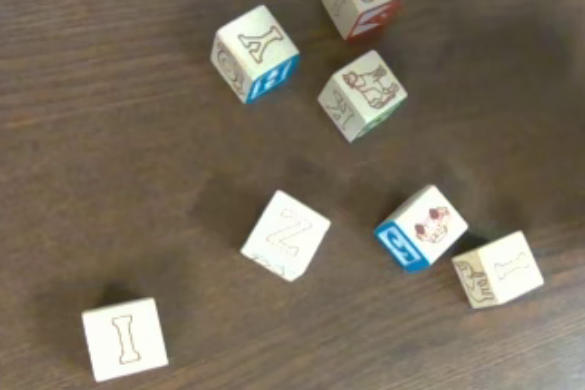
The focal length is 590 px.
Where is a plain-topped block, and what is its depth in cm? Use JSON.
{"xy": [498, 273], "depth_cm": 30.1}
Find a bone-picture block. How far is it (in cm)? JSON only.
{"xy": [363, 95], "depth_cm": 29.9}
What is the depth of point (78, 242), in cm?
28.1
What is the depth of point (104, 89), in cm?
29.6
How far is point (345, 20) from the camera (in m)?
0.323
